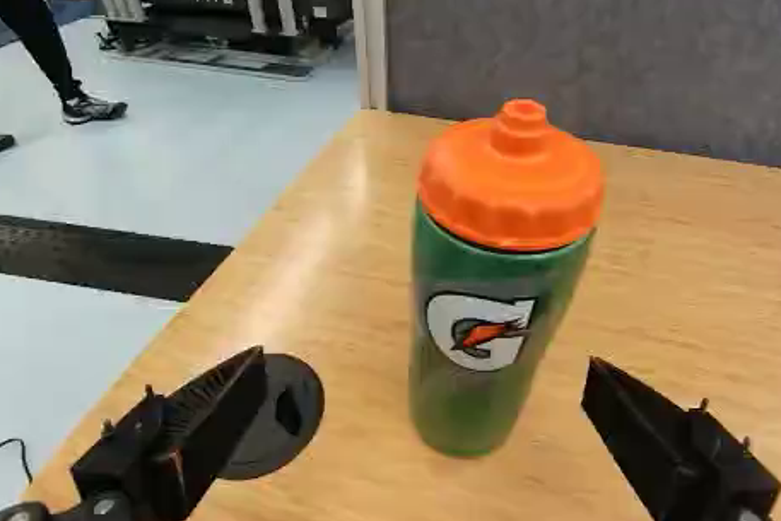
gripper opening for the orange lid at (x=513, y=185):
6.5 centimeters
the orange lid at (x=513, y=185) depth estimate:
13.5 centimeters
